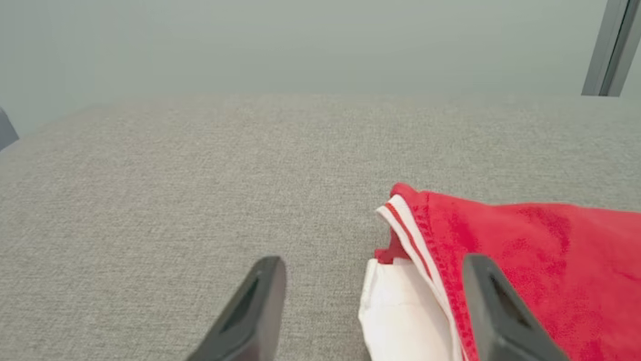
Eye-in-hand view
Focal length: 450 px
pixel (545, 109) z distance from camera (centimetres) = 34.5
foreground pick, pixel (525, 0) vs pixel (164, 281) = pixel (164, 281)
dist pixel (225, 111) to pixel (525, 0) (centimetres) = 36.3
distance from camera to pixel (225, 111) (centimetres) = 39.7
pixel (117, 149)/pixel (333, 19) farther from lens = pixel (333, 19)
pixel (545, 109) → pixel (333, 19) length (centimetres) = 31.7
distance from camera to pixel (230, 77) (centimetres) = 65.3
